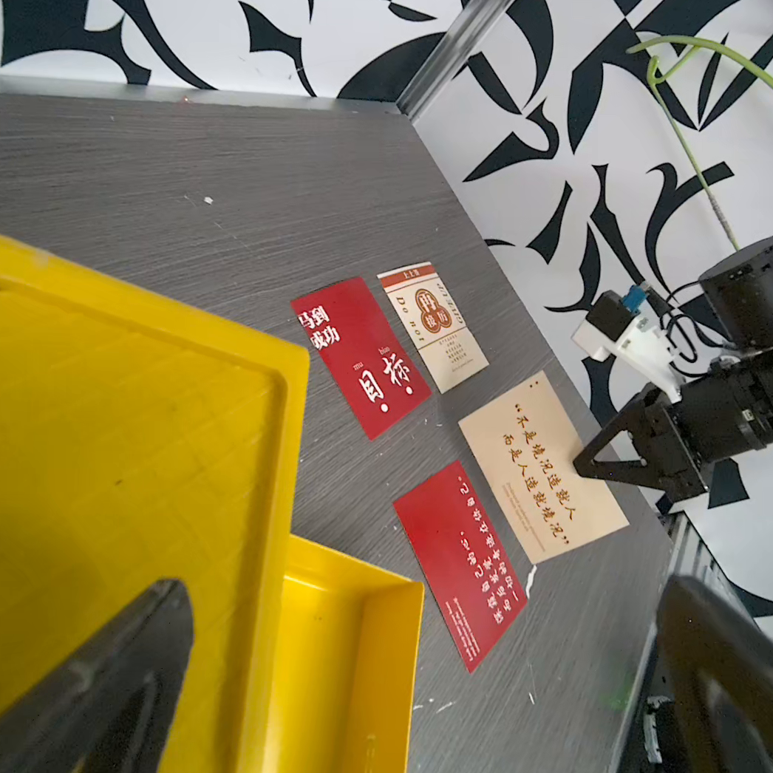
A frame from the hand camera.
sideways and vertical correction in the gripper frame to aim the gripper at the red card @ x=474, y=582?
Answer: You'd move 5.3 cm to the right and 30.9 cm down.
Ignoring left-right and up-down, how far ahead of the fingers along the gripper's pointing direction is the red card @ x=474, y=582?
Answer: Roughly 24.1 cm ahead of the tips.
